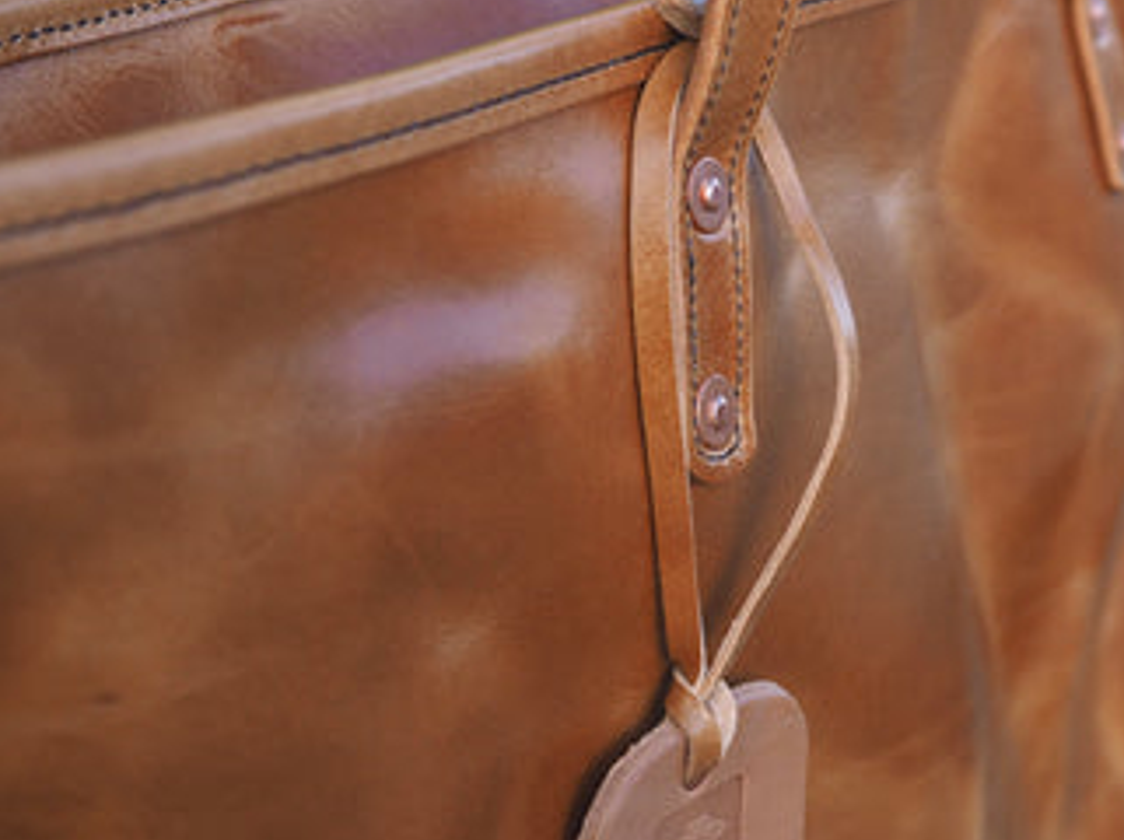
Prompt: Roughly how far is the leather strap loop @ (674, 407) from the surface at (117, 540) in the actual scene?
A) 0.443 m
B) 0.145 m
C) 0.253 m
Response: B

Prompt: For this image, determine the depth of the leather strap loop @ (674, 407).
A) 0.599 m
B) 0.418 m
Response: A

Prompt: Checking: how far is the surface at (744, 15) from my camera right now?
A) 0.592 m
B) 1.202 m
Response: A

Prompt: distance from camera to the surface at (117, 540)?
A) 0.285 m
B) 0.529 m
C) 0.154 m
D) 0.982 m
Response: B

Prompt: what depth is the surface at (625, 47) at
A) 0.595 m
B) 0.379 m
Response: A

